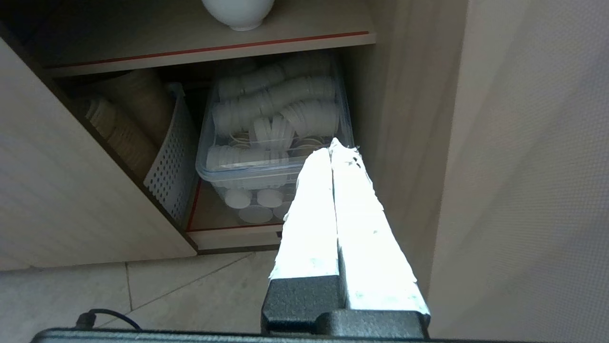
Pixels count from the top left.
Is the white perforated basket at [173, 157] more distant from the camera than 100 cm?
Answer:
nope
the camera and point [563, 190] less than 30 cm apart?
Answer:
yep
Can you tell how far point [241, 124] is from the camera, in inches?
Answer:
Looks like 26.8 in.
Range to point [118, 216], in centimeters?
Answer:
It's 56.7 cm away.
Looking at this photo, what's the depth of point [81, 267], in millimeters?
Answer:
About 789 mm.
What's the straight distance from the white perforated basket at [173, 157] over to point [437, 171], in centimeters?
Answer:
The distance is about 59.1 cm.
